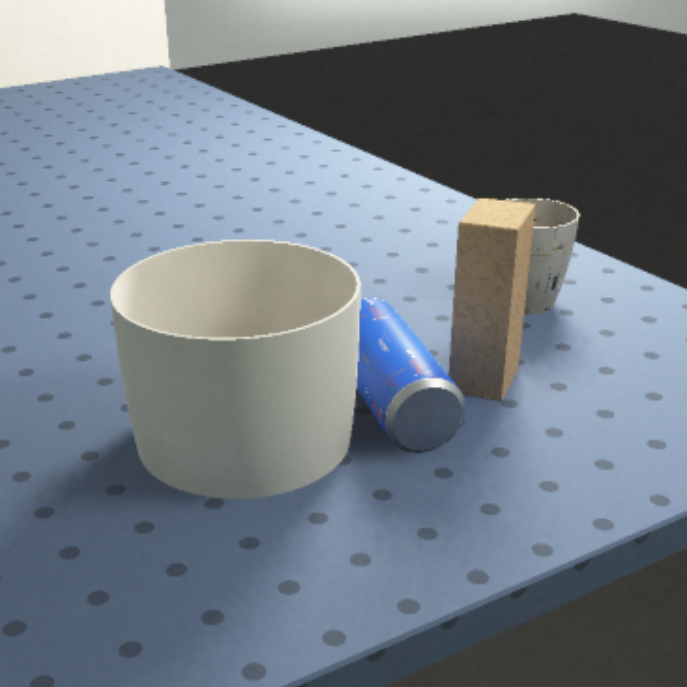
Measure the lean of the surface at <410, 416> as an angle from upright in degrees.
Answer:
~0 deg
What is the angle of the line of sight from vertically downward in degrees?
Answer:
~64 deg
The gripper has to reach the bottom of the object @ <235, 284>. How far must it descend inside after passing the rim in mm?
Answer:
~105 mm
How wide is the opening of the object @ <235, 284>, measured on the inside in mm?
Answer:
~146 mm
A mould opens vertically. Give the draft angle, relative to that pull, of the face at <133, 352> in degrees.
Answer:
~1 deg
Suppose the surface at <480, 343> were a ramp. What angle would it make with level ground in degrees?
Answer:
~90 deg
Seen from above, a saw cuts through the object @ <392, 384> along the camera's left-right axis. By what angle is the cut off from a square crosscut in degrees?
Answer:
~16 deg
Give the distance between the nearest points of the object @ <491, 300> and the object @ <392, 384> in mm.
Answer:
~16 mm
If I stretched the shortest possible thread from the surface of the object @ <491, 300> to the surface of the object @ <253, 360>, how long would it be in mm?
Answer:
~76 mm
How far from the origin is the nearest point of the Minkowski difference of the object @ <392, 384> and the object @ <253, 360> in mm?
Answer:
~8 mm
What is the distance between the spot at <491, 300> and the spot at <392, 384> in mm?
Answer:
~95 mm
